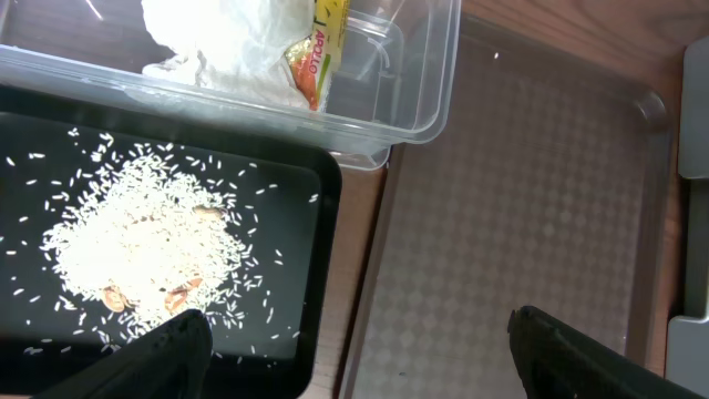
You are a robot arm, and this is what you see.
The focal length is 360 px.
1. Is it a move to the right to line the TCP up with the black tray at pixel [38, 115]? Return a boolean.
False
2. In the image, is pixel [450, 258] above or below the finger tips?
Above.
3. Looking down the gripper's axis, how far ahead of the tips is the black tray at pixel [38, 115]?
0.193 m.
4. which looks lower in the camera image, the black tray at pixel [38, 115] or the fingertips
The fingertips.
